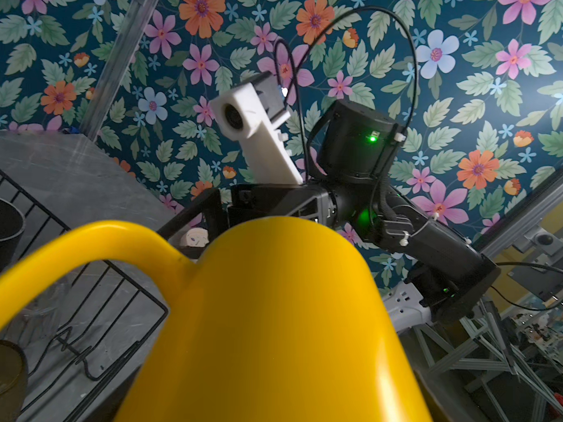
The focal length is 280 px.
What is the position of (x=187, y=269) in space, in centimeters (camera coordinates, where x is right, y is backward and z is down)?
(-2.9, -8.5, 1.7)

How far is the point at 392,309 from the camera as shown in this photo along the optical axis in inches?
18.24

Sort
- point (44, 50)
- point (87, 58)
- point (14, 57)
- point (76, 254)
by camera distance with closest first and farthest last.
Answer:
point (76, 254), point (14, 57), point (44, 50), point (87, 58)

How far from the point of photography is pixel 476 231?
0.708 meters

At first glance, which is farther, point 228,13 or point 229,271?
point 228,13

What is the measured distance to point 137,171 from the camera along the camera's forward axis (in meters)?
0.833

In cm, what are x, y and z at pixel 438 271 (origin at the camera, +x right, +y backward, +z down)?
(24.3, -42.5, 8.8)

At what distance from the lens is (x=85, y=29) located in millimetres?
633

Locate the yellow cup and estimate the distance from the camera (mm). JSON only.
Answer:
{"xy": [285, 335], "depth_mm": 61}

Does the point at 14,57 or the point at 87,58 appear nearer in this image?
the point at 14,57

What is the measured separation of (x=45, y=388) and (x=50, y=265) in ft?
1.297

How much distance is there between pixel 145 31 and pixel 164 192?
0.398 m

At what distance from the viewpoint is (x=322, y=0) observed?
64.7 cm

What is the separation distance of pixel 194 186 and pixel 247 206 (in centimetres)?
60.5

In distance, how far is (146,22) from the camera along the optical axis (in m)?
0.719

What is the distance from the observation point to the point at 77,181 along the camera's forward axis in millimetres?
619

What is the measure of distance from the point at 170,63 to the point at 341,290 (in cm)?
82.6

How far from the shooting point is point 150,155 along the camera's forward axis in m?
0.813
